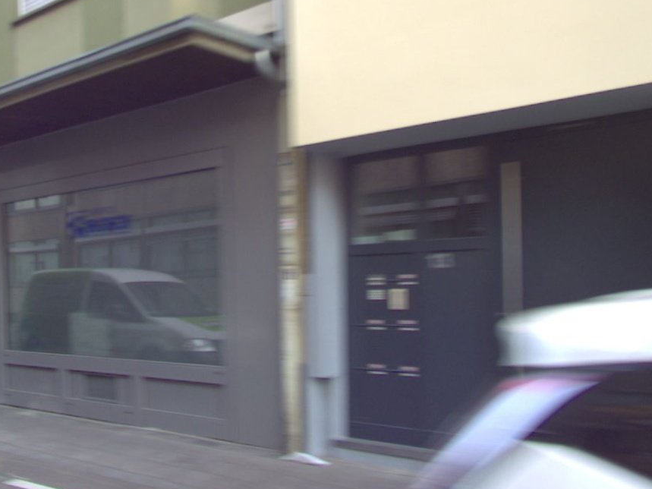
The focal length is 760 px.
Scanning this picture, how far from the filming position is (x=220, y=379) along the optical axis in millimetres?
6495

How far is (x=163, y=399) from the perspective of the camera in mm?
6864

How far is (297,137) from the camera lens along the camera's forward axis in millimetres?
6111

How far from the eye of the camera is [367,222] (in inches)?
243

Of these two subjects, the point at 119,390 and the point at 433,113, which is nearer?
the point at 433,113

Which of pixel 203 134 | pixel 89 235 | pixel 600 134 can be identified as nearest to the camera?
pixel 600 134

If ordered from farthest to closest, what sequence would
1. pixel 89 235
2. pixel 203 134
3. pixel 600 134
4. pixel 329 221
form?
pixel 89 235 > pixel 203 134 > pixel 329 221 > pixel 600 134

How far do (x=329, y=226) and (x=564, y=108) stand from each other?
175 cm

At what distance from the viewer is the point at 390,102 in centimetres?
537

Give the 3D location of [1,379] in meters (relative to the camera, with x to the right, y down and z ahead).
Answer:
(-3.78, 1.53, 8.30)

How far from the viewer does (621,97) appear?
483 centimetres

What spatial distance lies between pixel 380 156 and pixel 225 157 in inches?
54.2

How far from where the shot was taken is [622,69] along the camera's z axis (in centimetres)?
461

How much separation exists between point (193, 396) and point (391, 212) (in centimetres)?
232

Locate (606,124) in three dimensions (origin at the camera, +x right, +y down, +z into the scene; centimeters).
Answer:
(165, -69, 510)

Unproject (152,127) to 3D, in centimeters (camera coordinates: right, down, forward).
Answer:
(-161, -107, 699)

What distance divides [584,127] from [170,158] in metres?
3.44

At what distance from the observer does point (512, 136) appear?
5.38m

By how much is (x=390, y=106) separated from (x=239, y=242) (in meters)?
1.81

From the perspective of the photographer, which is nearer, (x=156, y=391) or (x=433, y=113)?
(x=433, y=113)

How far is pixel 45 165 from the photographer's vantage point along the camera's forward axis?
311 inches

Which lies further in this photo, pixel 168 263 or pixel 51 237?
pixel 51 237

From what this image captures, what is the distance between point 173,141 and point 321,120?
1.82 metres
